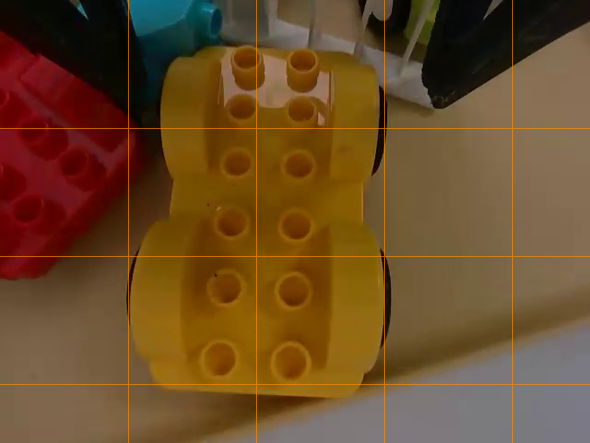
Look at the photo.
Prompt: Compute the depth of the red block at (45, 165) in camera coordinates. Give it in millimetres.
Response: 99 mm

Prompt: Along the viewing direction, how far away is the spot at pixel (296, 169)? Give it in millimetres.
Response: 98 mm

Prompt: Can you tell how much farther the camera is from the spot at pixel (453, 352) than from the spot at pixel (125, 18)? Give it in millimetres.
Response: 22 mm

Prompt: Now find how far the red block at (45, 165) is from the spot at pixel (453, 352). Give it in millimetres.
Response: 129 mm

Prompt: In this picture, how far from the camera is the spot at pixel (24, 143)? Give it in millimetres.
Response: 98 mm

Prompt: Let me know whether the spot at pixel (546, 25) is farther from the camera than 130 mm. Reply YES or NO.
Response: NO

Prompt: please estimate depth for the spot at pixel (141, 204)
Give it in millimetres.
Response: 118 mm

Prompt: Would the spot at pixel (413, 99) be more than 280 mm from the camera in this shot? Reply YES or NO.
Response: NO

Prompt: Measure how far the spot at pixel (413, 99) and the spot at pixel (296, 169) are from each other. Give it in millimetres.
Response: 56 mm

